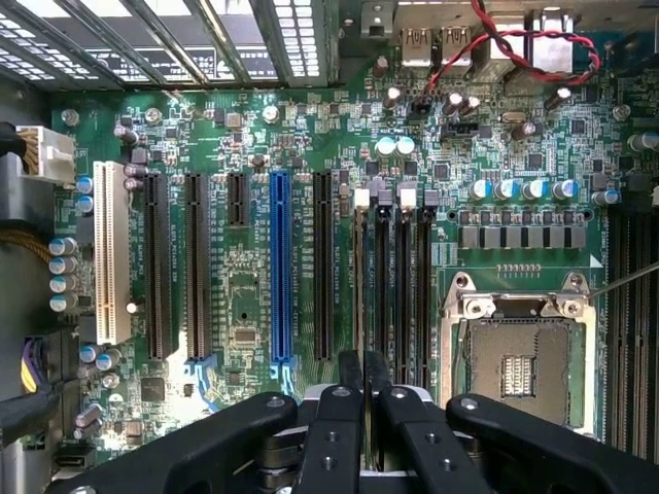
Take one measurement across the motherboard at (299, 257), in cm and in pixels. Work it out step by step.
Actual size ≈ 26.6 cm
Endpoints: (75, 268), (607, 243)
Size in the image = √((607 − 75)² + (268 − 243)²) = 533 px
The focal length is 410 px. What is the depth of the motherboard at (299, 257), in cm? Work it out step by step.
Distance from the camera = focal length × actual size ÷ size in the image = 410 × 26.6 ÷ 533 = 20.5 cm
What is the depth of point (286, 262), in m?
0.197
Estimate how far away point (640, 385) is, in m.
0.199
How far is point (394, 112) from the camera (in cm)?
19.9
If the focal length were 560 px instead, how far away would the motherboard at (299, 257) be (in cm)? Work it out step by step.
Distance from the camera = focal length × actual size ÷ size in the image = 560 × 26.6 ÷ 533 = 27.9 cm
